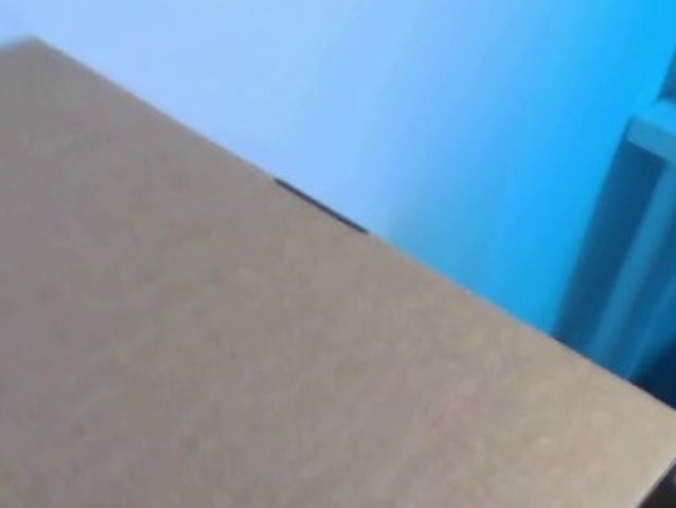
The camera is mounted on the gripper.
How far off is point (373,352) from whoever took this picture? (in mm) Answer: 419 mm or so.
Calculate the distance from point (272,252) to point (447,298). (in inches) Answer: Around 2.9 in, point to point.
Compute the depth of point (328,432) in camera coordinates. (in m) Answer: I'd estimate 0.379 m.
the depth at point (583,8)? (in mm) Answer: Close to 1072 mm.
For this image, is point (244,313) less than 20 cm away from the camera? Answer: no
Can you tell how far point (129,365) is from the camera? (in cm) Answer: It's 38.7 cm away.
